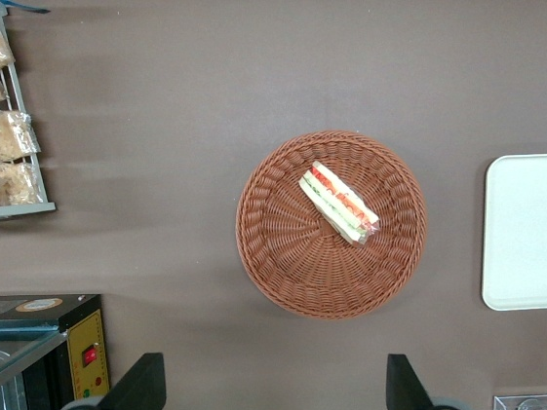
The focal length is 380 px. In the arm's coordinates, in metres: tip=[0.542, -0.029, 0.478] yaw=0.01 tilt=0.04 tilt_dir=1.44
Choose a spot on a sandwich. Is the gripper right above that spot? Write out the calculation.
Sandwich: at (338, 203)
Where the gripper would land: (296, 234)
Gap right in the picture ≈ 0.062 m
Gap up in the picture ≈ 0.053 m
Picture right, in the arm's axes = (cos(yaw), sin(yaw)) = (cos(0.01), sin(0.01)) = (1.000, 0.010)
Picture up, in the arm's axes = (-sin(yaw), cos(yaw)) = (-0.010, 1.000)
Move = gap right × picture right + gap up × picture up = 0.062 × (1.000, 0.010) + 0.053 × (-0.010, 1.000) = (0.061, 0.054) m
New position = tip + move = (0.542, -0.029) + (0.061, 0.054) = (0.603, 0.025) m
Length of the move = √(0.061² + 0.054²) = 0.081 m
Lined up (within 0.02 m)? 0.081 ≥ 0.02, so no
